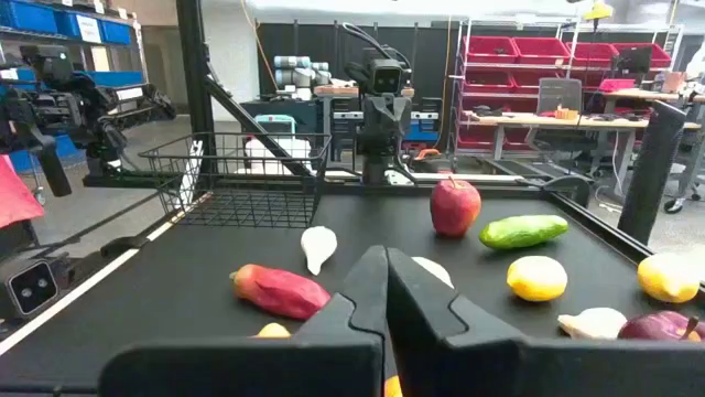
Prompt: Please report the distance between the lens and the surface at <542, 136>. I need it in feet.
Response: 11.4

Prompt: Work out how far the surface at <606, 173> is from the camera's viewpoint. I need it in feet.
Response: 11.7

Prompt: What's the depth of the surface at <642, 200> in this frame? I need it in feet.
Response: 5.7

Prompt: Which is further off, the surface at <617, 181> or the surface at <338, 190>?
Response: surface at <617, 181>

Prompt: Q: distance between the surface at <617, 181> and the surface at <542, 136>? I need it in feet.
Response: 2.7

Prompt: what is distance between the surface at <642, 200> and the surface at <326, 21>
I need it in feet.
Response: 11.5

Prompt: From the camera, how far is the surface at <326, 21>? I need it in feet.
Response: 13.1

